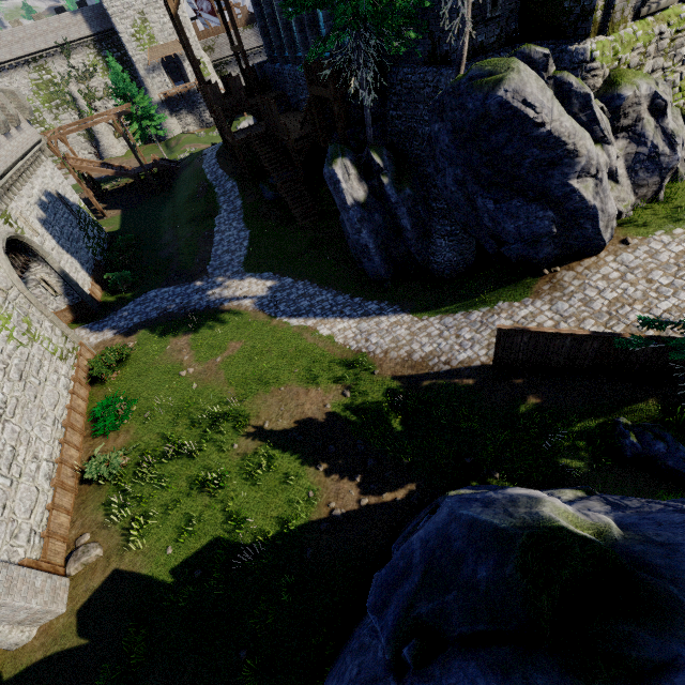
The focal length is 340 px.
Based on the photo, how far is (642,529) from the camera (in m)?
5.17

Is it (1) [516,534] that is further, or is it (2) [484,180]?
(2) [484,180]

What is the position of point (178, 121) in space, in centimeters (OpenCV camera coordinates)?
(-2631, -3539, 5484)

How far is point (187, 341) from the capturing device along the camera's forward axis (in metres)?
18.8

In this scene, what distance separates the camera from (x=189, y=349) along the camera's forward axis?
18281 mm

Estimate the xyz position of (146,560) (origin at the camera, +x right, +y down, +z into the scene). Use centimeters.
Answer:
(-633, 702, 1103)

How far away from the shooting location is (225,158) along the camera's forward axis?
31609 mm

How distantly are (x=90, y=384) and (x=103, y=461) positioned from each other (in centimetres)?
652

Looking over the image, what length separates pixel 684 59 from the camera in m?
13.1

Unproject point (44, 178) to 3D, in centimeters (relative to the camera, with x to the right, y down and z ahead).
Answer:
(-2225, -1226, 2556)

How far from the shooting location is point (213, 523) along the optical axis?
1135 centimetres

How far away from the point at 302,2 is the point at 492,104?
7997 mm

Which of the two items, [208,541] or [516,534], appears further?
[208,541]

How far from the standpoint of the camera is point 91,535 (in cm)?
1204

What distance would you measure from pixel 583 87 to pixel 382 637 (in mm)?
15576

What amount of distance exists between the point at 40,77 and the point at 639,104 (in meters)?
69.9

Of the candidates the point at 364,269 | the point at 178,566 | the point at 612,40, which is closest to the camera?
the point at 178,566

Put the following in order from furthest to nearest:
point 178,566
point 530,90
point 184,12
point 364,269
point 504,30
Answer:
point 184,12, point 364,269, point 504,30, point 178,566, point 530,90

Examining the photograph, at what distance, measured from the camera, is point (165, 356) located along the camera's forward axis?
1831 centimetres

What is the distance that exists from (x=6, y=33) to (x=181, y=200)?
1589 inches

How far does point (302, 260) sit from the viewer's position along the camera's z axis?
2194cm

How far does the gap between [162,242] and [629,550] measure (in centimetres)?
3220
